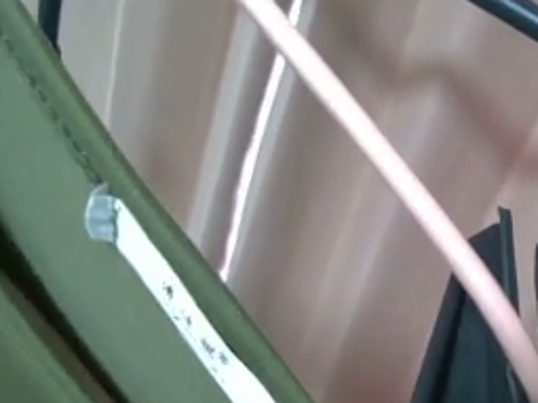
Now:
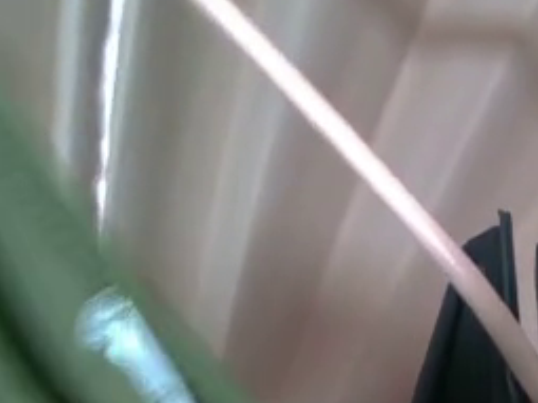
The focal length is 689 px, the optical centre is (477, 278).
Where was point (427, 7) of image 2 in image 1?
[528, 139]
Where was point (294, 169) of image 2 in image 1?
[396, 268]
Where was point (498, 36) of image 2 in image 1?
out of view
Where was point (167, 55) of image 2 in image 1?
[298, 168]
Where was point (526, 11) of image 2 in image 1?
out of view
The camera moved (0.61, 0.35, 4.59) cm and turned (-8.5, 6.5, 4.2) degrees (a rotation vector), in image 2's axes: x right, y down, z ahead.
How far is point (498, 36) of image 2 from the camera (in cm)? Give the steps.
Match in image 1: out of view, so can't triangulate
Estimated depth ≈ 61.2 cm
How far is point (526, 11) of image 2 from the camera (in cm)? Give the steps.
Match in image 1: out of view, so can't triangulate
Estimated depth ≈ 59.2 cm
